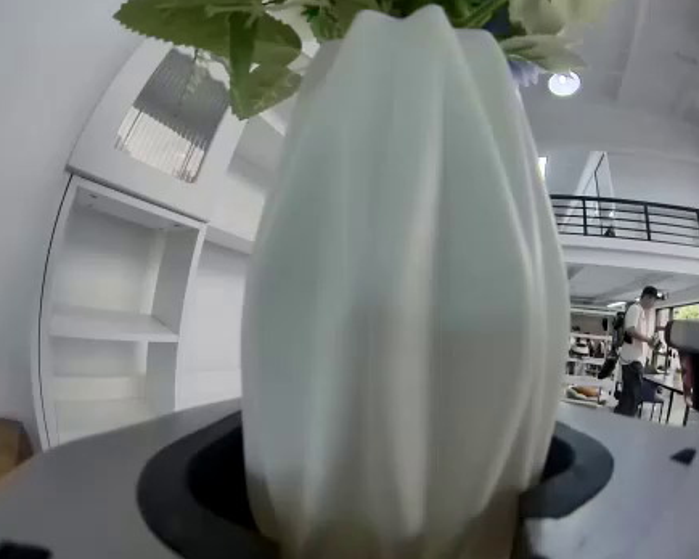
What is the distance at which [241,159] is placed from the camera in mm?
797

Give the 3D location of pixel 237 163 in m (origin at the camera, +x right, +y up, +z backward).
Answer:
(-0.403, 0.406, -0.784)

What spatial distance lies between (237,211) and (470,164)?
0.90 meters

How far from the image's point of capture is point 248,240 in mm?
615

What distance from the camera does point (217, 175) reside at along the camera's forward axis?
493 millimetres

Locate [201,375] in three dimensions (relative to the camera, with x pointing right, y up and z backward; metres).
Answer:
(-0.516, -0.326, -0.759)

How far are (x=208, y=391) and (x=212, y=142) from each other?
0.78m

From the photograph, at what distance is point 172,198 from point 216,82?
0.28 m

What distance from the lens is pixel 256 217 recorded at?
89.2 cm

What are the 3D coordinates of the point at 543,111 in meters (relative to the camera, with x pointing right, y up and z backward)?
(2.613, 2.372, -2.305)

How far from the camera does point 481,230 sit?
6.2 centimetres

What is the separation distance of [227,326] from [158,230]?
0.41 metres

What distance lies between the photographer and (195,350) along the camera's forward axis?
761mm

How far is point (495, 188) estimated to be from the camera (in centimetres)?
6.1

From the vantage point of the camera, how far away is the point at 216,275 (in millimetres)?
812

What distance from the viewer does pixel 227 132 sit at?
0.49m

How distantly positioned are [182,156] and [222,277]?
1.601ft

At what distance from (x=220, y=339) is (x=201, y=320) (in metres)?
0.11
